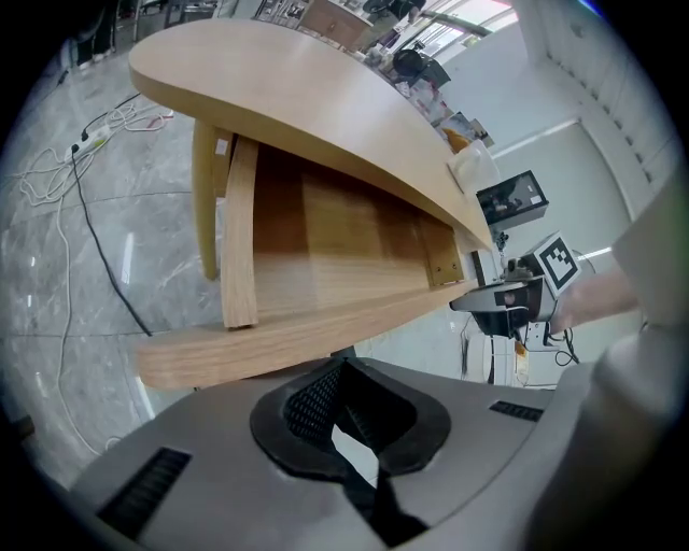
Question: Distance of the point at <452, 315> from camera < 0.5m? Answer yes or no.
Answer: no

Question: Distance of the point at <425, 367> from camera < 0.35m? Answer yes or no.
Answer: no

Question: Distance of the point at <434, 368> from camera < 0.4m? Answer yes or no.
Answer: no

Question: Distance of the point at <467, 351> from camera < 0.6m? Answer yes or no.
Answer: no

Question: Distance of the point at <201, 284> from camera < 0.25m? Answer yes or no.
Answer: no

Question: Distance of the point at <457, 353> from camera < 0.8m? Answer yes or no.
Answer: no

